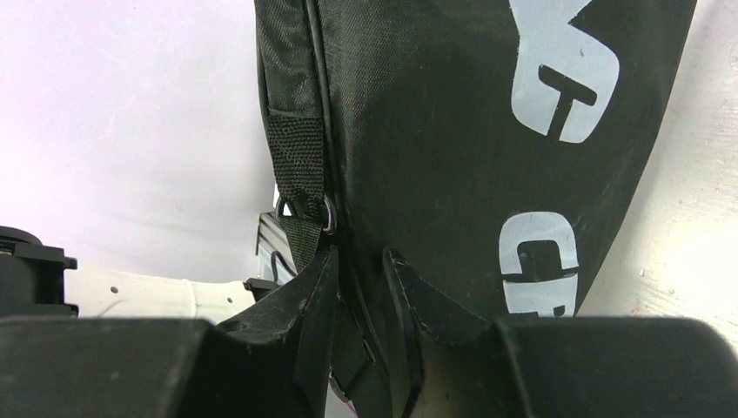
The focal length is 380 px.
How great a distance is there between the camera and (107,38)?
0.52 m

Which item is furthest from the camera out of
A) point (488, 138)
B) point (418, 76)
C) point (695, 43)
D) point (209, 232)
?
point (209, 232)

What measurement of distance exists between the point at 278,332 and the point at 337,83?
78 millimetres

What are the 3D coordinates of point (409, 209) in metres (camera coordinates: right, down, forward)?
(0.016, 0.000, 0.144)

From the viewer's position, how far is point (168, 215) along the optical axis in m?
0.65

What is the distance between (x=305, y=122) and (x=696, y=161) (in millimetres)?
226

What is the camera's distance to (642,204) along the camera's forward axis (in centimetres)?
23.4

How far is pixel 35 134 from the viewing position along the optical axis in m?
0.51

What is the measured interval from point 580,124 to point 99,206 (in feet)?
2.15

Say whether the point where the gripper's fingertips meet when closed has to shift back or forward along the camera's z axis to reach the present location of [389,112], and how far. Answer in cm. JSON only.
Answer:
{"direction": "back", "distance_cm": 2.6}

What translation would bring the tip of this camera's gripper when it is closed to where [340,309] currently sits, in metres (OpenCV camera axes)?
(-0.007, 0.022, 0.001)

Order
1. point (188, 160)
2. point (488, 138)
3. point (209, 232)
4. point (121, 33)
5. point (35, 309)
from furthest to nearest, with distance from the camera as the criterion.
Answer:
point (209, 232), point (188, 160), point (121, 33), point (35, 309), point (488, 138)

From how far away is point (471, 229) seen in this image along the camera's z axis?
165mm

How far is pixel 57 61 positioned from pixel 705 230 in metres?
0.69

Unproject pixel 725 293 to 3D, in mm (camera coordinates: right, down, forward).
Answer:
(196, 46, 204)

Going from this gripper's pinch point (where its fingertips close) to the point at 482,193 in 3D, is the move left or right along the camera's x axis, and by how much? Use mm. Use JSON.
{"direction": "right", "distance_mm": 52}

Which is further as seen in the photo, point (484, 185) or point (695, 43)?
point (695, 43)

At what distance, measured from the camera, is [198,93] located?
0.61 metres

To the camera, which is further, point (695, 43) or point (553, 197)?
point (695, 43)

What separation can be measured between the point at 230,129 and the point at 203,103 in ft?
0.20

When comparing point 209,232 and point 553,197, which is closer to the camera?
point 553,197

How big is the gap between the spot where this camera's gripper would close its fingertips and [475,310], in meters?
0.08

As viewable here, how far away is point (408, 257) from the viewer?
153mm

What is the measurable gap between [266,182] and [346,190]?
0.64 metres

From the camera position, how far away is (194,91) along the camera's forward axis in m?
0.61

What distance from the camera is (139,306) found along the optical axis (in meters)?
0.34

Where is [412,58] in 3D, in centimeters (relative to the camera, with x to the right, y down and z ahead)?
(1.5, -4.7, 11.9)
